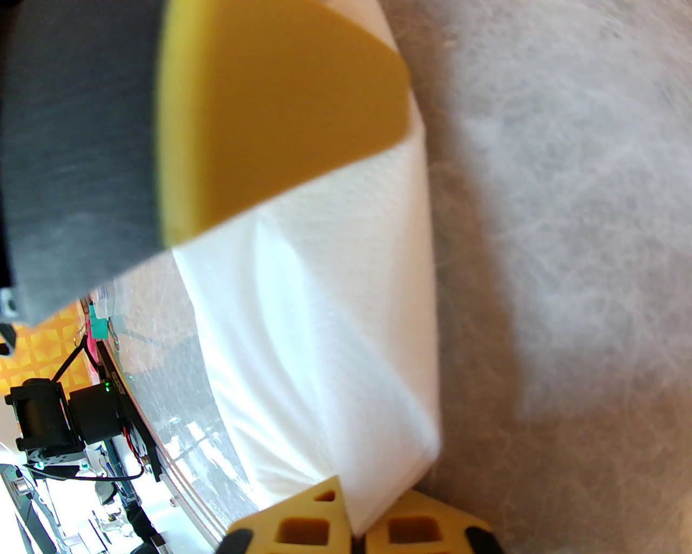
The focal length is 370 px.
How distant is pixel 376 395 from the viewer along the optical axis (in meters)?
0.061

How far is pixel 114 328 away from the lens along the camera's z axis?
0.926 feet

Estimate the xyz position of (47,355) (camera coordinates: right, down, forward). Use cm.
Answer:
(-56.0, 10.7, 47.5)

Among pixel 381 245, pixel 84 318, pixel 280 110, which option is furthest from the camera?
pixel 84 318

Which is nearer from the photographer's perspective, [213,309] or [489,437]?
[489,437]

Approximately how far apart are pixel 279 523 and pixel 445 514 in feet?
0.116

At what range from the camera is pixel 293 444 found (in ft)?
0.330

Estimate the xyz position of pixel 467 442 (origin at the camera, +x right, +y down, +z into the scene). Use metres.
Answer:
(0.024, 0.030, 0.068)

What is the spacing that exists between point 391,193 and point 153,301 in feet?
0.561

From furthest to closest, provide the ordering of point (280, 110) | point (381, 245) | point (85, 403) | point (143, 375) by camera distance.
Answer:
point (85, 403) → point (143, 375) → point (381, 245) → point (280, 110)

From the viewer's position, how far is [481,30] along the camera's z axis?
4.9 centimetres

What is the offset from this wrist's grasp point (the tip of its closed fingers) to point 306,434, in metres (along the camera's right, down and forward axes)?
(-0.014, -0.010, 0.007)

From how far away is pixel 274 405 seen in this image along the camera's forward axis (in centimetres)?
10.1

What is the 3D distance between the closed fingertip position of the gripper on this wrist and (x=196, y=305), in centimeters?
8.0

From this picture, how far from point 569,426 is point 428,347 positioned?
0.101ft

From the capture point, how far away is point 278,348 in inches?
3.77

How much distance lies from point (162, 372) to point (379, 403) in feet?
0.585

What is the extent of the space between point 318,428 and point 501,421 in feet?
0.166

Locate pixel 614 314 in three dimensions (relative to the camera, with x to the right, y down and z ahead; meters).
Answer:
(0.042, 0.003, 0.046)

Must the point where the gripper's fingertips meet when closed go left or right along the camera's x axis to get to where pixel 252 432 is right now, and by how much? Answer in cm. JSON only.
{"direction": "left", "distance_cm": 3.6}

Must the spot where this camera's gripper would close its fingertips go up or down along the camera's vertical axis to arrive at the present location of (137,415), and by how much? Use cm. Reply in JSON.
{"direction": "down", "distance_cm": 6.5}

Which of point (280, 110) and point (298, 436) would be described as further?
point (298, 436)

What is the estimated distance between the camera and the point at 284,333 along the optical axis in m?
0.093

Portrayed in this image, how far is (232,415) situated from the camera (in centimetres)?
12.3

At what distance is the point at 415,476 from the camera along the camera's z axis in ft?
0.221

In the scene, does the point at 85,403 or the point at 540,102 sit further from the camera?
the point at 85,403

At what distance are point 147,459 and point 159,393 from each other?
0.131 m
